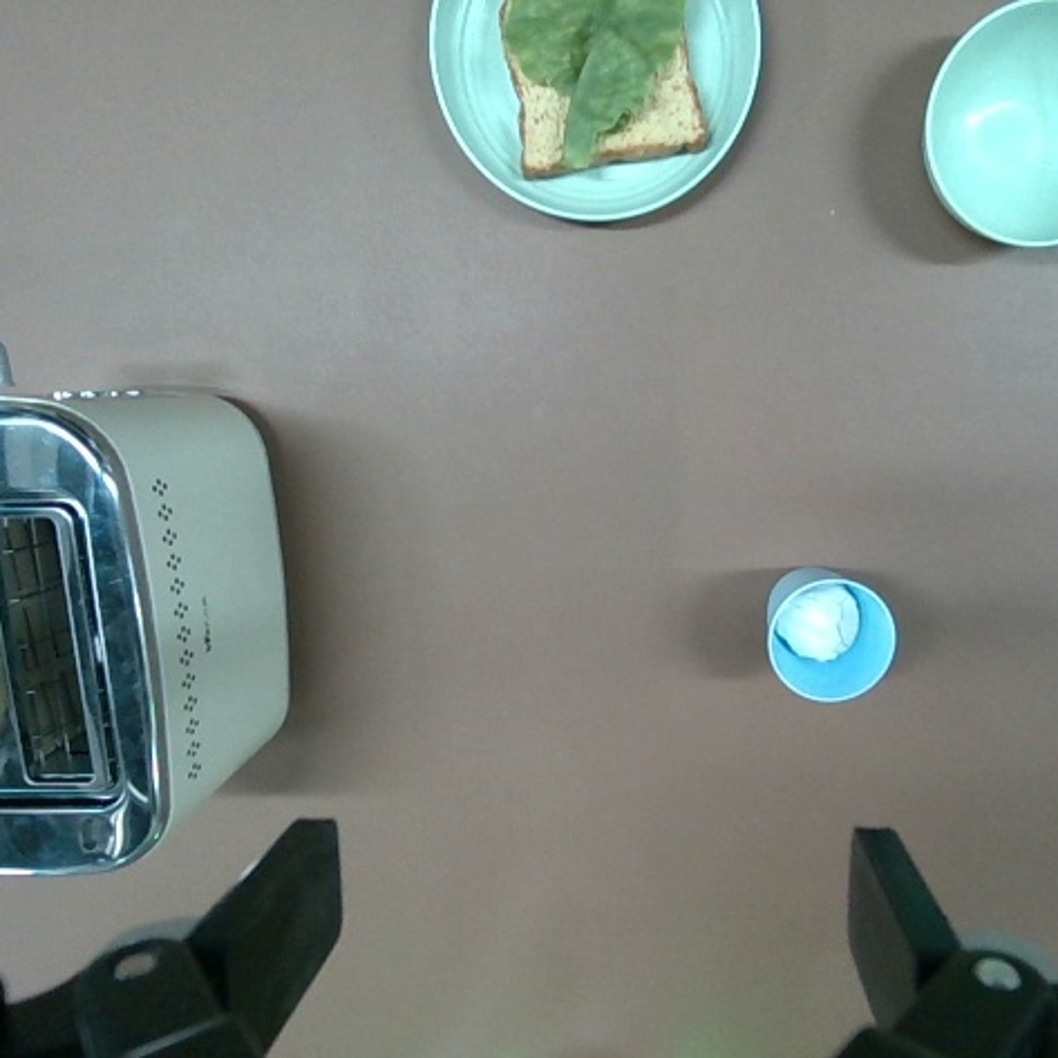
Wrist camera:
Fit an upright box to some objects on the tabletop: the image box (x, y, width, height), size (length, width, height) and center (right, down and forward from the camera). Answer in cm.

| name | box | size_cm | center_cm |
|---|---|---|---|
| small blue cup | [767, 568, 130, 134] | [7.5, 6.8, 8.0] | [19.0, 6.5, 54.4] |

